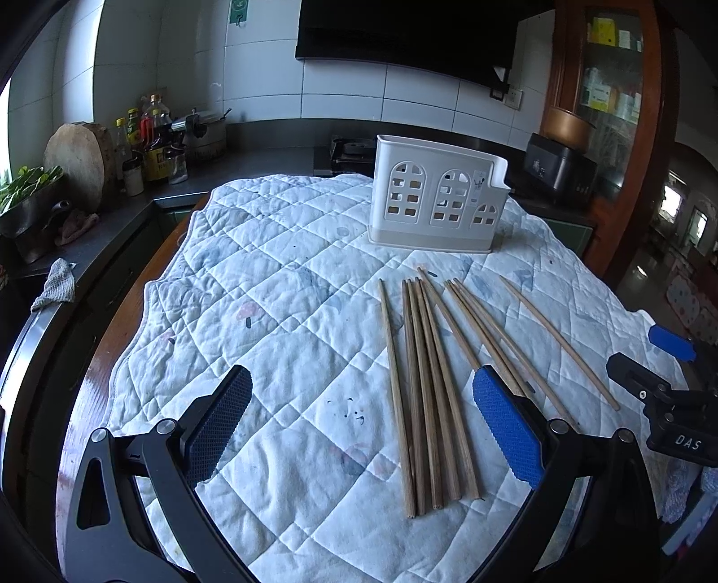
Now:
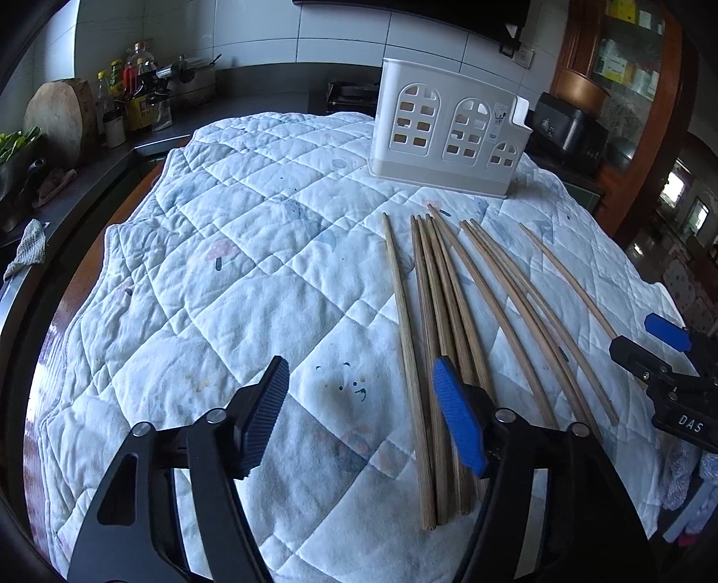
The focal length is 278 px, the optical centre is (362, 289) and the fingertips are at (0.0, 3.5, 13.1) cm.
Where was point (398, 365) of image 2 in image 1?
[388, 400]
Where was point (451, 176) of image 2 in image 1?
[439, 238]
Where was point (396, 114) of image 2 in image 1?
[389, 189]
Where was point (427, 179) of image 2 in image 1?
[418, 243]
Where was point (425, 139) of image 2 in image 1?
[415, 209]
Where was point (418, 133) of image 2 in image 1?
[408, 205]
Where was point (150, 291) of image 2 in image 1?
[191, 342]
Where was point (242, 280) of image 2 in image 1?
[269, 336]
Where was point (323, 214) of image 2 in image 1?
[330, 281]
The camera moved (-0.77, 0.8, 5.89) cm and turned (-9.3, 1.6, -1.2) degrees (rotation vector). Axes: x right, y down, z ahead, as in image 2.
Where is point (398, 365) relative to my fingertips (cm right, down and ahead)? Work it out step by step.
In image 1: (388, 400)
Lens distortion: small
With the camera's turn undone = (388, 400) rotated by (9.3, -1.6, 1.2) degrees = (377, 351)
Shift in x = 377 - 398 = -21 px
Pixels from centre = 377 - 362 = 15 px
Depth = (focal length · move right - pixels from centre · move ahead) / shift = (278 · (-0.77) - 15 · 5.89) / (-21) = (-214.06 - 88.35) / (-21) = -302.41 / (-21) = 14.4 cm
Right of the camera ≈ 1.9 cm
Down from the camera ≈ 4.1 cm
Offset = (right, down, depth) - fingertips = (1.9, 4.1, 14.4) - (0.0, 3.5, 13.1) = (1.9, 0.6, 1.3) cm
Between the fingers? maybe
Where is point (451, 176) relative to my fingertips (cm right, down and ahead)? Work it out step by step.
In image 1: (439, 238)
Lens distortion: too large to triangulate
Depth by eye ≈ 30.3 cm
Right of the camera ≈ 10.8 cm
Down from the camera ≈ -13.8 cm
Offset = (right, down, depth) - fingertips = (10.8, -13.8, 30.3) - (0.0, 3.5, 13.1) = (10.8, -17.3, 17.2) cm
Between the fingers? no
